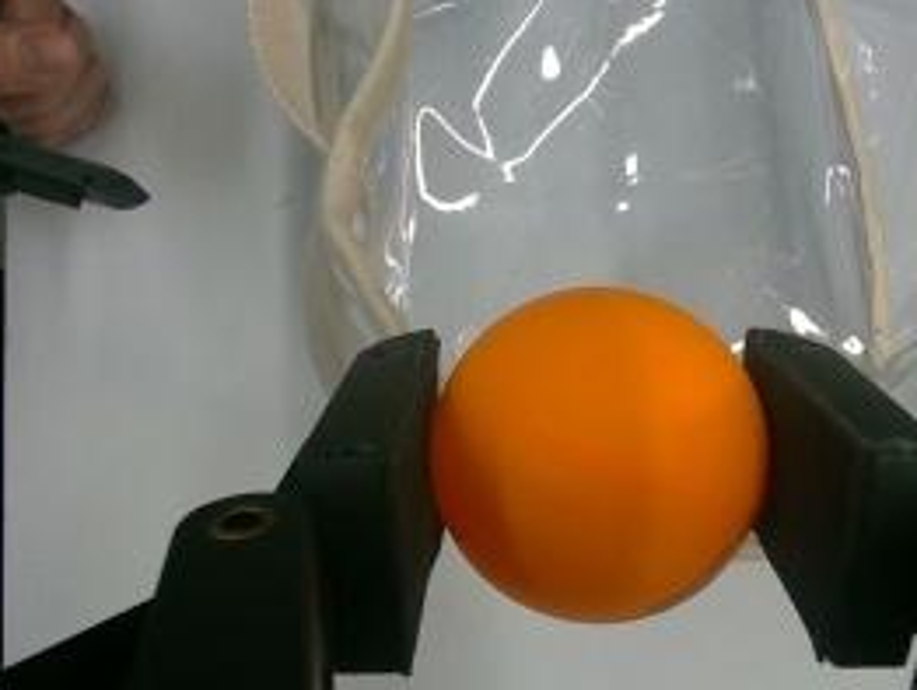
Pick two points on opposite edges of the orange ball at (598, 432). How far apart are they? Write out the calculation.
Real size: about 4.3 cm
Opposite edges: (598, 288), (598, 621)
Size in the image = 621 - 288 = 333 px
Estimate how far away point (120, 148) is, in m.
0.360
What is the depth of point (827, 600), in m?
0.082
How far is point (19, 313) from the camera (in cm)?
34.9
